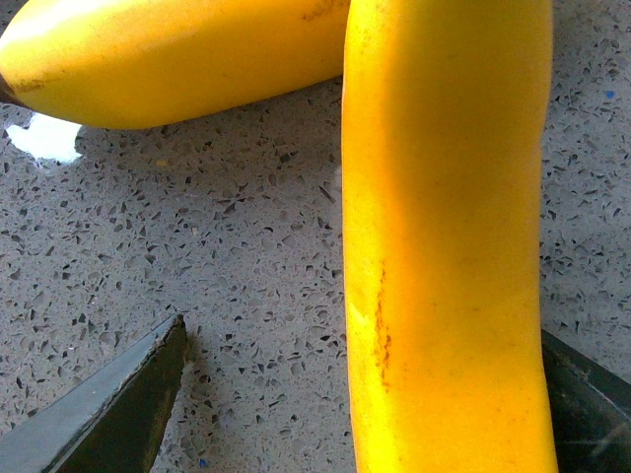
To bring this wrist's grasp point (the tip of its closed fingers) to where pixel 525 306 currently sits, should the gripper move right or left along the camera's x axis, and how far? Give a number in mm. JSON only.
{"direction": "right", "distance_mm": 29}

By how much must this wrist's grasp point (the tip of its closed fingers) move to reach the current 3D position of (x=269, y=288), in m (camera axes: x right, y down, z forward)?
(-0.020, -0.010, 0.004)

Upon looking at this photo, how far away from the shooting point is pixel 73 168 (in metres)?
0.108

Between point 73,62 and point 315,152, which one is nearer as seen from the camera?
point 73,62

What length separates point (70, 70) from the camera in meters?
0.084

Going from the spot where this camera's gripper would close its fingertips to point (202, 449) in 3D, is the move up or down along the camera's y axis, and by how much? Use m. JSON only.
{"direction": "down", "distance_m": 0.030}

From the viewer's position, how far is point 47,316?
0.102 m

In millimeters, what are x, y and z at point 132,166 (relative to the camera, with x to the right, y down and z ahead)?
(-51, -21, 109)

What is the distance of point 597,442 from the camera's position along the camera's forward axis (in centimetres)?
6.5

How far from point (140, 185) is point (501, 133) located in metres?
0.090

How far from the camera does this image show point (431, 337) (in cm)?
6.5

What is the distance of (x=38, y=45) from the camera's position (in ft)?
0.274

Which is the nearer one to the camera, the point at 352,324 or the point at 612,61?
the point at 352,324

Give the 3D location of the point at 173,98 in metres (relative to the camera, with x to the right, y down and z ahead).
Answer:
(-0.033, -0.034, 0.092)

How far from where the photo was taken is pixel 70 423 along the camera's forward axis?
0.062 metres

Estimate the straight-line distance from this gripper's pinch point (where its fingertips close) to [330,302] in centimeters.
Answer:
0.8

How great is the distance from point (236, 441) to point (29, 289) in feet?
0.222

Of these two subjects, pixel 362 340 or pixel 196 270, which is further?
pixel 196 270

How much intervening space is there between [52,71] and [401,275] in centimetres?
8.6

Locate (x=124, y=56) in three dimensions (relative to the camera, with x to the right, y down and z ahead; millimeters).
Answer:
(-41, -39, 83)

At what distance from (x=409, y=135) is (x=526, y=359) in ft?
0.144

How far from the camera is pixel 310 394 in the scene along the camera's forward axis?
100 mm

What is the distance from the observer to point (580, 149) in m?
0.114

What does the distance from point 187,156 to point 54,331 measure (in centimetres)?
5.8

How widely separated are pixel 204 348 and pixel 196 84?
0.065 metres
